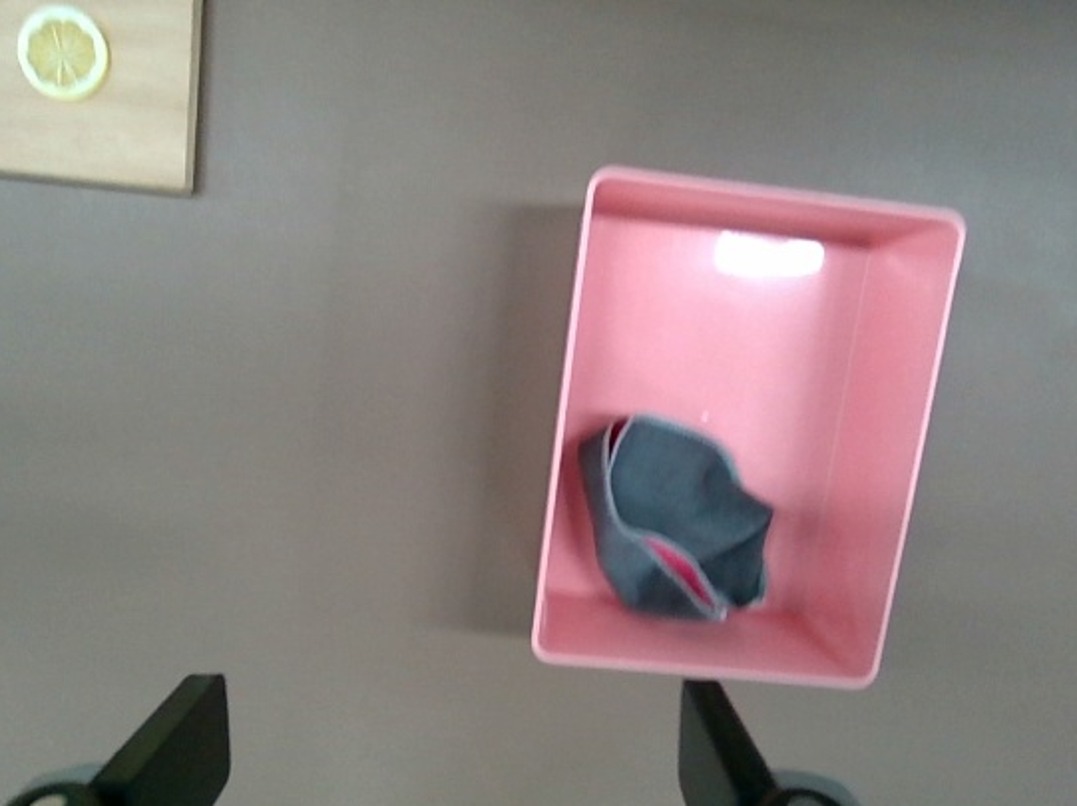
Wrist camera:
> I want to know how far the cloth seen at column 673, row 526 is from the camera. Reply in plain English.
Along the camera's viewing axis, the cloth seen at column 673, row 526 is 59.5 cm out.
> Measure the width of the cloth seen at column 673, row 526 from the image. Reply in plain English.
The real width of the cloth seen at column 673, row 526 is roughly 13.3 cm.
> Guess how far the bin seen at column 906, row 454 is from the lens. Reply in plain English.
From the lens, the bin seen at column 906, row 454 is about 52.6 cm away.
